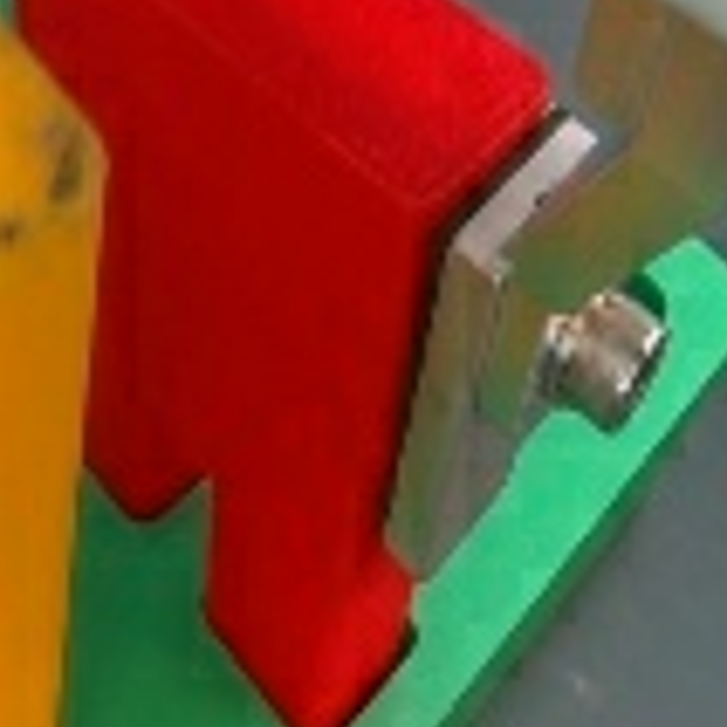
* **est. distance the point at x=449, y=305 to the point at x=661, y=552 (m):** 0.17
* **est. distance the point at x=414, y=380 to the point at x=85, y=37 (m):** 0.05
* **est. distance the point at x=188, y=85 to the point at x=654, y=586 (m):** 0.18
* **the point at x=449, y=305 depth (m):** 0.11
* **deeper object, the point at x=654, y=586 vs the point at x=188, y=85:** point at x=654, y=586
